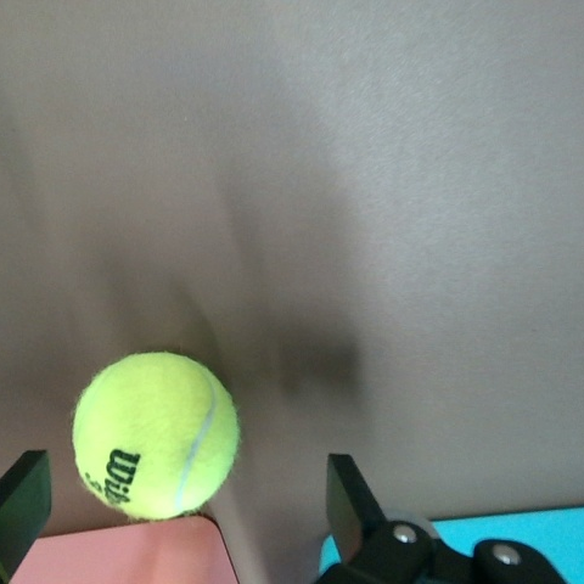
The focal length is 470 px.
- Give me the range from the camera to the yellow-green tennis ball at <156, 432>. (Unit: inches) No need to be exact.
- Somewhere near 7 in.
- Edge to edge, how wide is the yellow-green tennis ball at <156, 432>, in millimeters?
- About 65 mm.
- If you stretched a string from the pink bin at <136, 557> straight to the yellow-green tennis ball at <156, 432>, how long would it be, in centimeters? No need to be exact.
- That's roughly 9 cm.
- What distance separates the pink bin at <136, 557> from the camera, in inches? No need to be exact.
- Roughly 8 in.
